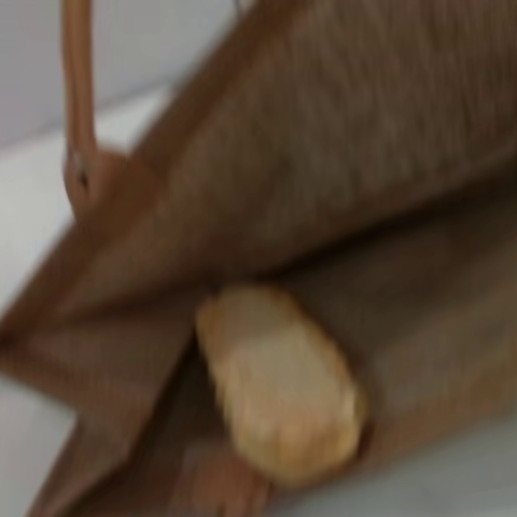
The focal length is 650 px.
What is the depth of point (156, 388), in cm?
32.7
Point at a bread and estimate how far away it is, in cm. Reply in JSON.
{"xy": [280, 382], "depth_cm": 30.5}
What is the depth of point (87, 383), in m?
0.311
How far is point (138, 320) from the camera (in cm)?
35.7
